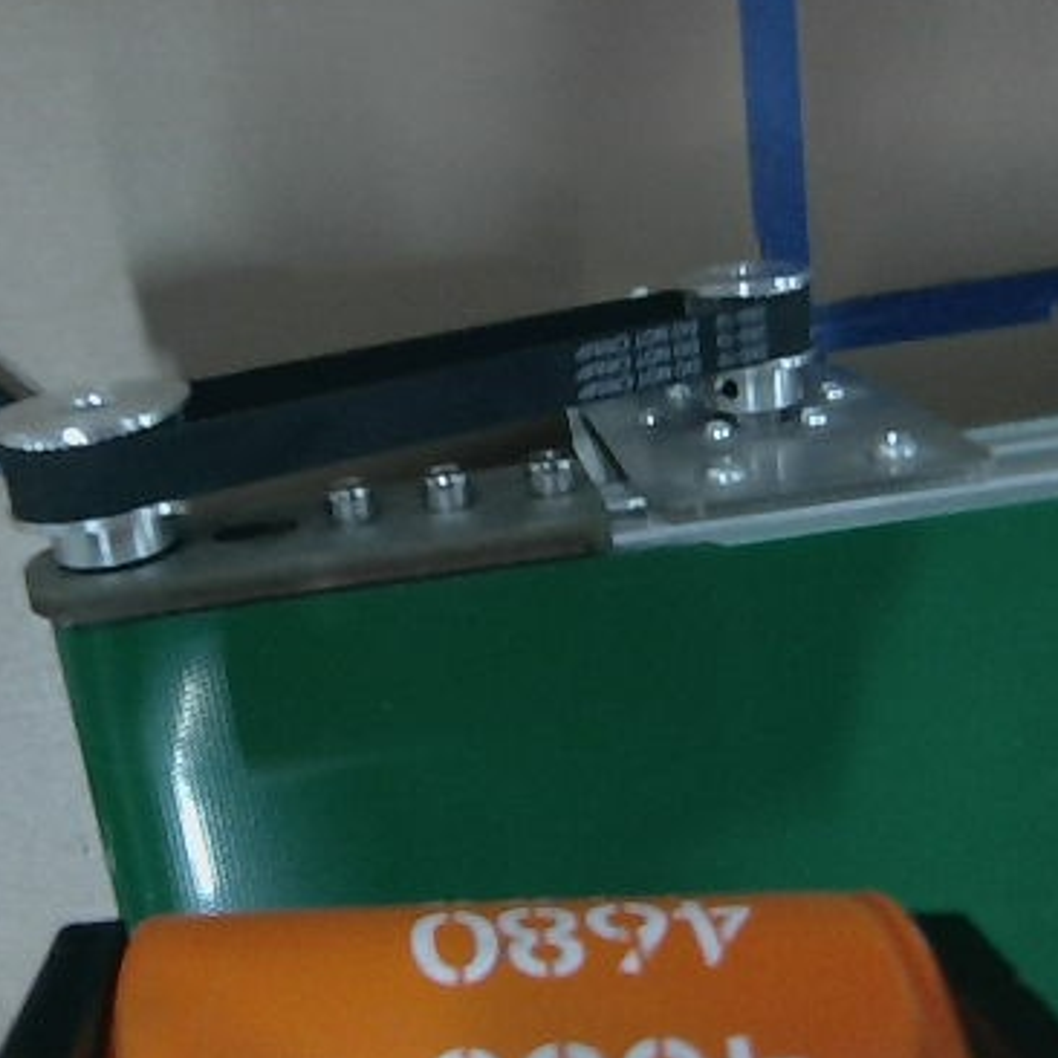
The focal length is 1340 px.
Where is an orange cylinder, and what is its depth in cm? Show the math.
Position in the image: (677, 1030)
Edge pixels: (114, 1029), (961, 1029)
Span in pixels = 961 − 114 = 847 px
Real span ≈ 7.9 cm
Depth = focal length × real span ÷ span in pixels = 1340 × 7.9 ÷ 847 = 12.5 cm
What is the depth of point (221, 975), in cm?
12.8
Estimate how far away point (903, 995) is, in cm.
12.3
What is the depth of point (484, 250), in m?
0.24
